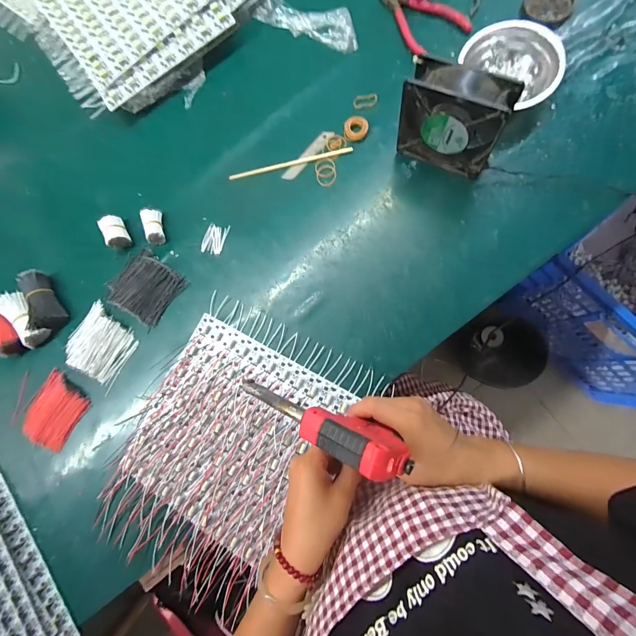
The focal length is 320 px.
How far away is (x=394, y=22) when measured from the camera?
1.623ft

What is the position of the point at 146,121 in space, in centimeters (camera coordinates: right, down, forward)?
(-28.5, -32.7, 53.7)

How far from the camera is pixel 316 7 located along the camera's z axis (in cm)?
52.0

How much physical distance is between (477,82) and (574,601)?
444 mm

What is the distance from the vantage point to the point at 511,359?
3.163 ft

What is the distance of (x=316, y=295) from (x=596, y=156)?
0.413m

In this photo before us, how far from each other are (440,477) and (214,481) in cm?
28.6

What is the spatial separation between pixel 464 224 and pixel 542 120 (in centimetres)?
18.0

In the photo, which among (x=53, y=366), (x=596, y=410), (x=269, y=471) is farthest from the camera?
(x=596, y=410)

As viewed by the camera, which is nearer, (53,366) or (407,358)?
(407,358)

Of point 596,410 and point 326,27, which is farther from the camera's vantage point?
point 596,410

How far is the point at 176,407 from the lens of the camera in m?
0.450

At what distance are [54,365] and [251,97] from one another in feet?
1.740

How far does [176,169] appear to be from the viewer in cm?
52.2

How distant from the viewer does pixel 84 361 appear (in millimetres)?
477

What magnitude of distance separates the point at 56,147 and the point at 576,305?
3.657 feet

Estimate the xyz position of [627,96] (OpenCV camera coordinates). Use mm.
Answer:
(411, -294, 429)

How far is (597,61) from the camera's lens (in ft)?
1.447

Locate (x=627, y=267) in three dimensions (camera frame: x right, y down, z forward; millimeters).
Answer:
(941, -155, 982)

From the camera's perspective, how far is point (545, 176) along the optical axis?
0.430m

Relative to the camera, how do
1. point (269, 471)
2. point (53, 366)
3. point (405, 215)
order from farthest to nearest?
1. point (53, 366)
2. point (405, 215)
3. point (269, 471)

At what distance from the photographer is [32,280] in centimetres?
50.4

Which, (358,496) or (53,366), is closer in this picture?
(358,496)
